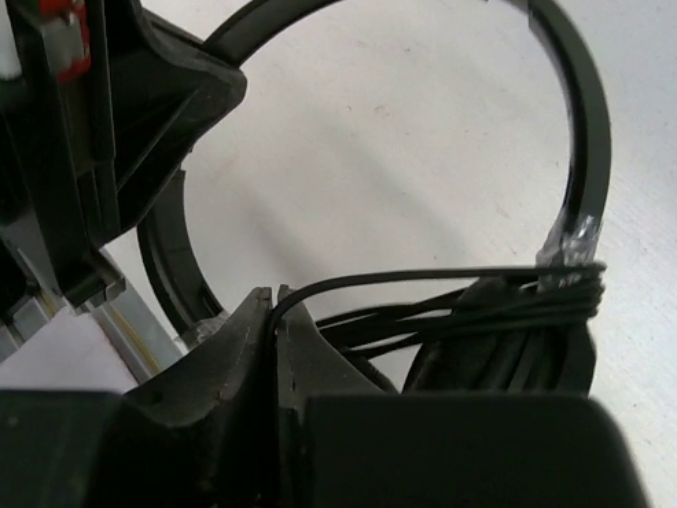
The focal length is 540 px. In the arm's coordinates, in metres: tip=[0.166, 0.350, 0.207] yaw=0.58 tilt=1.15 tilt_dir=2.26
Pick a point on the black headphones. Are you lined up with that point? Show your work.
Black headphones: pixel (518, 359)
Spot straight below the gripper: (358, 345)
Error right in the image ≈ 0.063 m
Error up in the image ≈ -0.016 m
Image right, in the arm's axes = (cos(yaw), sin(yaw)) = (cos(0.58), sin(0.58)) = (0.836, 0.548)
Image up, in the arm's axes = (-sin(yaw), cos(yaw)) = (-0.548, 0.836)
Move = error right × image right + error up × image up = 0.063 × (0.836, 0.548) + (-0.016) × (-0.548, 0.836) = (0.061, 0.021) m
Target = tip + move = (0.166, 0.350) + (0.061, 0.021) = (0.227, 0.371) m
Distance to move = √(0.061² + 0.021²) = 0.065 m
Lined up (within 0.02 m)? 0.065 ≥ 0.02, so no
